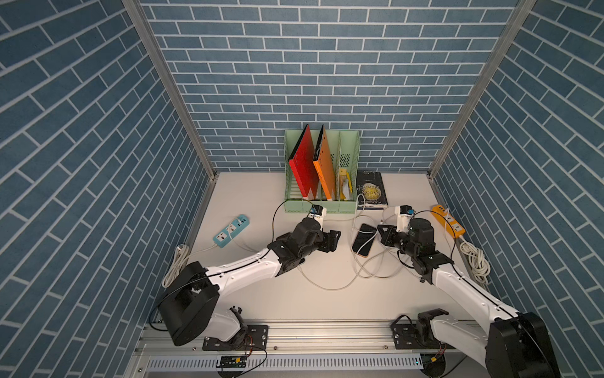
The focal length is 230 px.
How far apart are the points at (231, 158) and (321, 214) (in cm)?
69.1
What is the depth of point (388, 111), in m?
1.00
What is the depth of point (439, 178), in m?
1.23
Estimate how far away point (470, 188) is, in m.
0.98
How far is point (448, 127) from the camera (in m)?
1.07
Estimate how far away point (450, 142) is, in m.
1.11
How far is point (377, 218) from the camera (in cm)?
107.6
